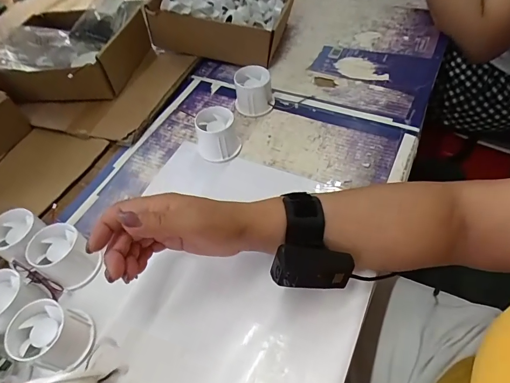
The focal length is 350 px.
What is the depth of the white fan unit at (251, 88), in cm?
50.7
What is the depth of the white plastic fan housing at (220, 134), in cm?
45.8
